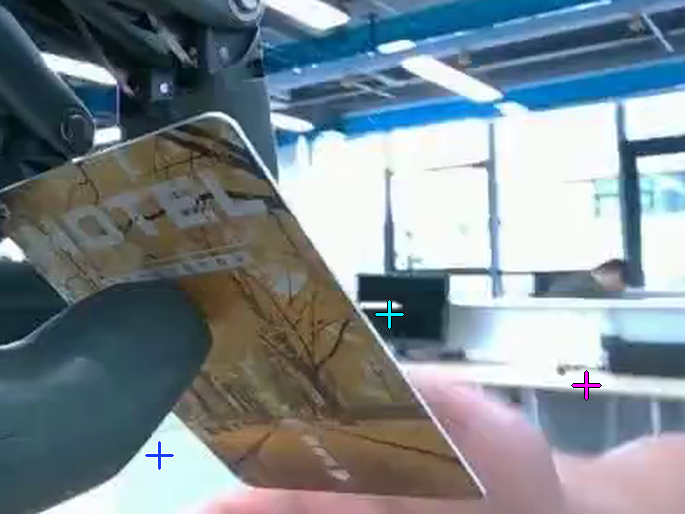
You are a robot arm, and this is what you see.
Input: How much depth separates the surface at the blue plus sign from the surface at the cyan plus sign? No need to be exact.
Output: About 214 cm
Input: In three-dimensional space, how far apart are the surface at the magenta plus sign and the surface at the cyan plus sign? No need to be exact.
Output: About 71 cm
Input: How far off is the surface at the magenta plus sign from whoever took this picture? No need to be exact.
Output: About 220 cm
